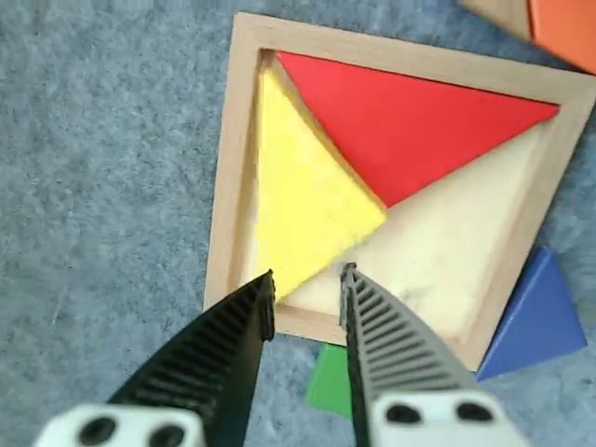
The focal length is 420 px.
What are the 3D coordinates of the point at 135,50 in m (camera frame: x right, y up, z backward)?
(-0.059, 0.063, -0.154)

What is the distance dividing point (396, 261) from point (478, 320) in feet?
0.133

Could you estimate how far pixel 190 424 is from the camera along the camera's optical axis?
0.072 metres

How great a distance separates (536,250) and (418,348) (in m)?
0.099

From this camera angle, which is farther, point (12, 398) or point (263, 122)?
point (12, 398)

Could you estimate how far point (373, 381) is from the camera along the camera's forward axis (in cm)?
8.3

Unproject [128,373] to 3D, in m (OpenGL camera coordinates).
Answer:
(-0.085, -0.074, -0.210)

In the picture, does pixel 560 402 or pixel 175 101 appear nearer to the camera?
pixel 175 101

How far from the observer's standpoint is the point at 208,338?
0.098 metres

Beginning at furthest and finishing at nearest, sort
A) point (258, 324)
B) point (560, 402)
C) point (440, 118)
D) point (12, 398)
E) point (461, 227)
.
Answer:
1. point (12, 398)
2. point (560, 402)
3. point (461, 227)
4. point (440, 118)
5. point (258, 324)

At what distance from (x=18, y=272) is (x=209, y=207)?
10.0 cm

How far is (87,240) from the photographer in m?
0.185

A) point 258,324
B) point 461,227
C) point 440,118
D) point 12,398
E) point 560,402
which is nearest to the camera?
point 258,324

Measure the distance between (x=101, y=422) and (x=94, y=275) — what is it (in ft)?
0.433

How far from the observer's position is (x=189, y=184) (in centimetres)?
17.0

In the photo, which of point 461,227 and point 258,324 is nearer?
point 258,324

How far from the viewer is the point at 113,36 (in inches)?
6.00

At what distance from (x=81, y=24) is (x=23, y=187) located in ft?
0.240

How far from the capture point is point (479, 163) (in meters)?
0.153

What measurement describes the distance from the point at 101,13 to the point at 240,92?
0.058m

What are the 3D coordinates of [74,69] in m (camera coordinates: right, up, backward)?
(-0.084, 0.058, -0.158)

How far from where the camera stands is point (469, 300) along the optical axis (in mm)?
171

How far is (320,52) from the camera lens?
5.47 inches
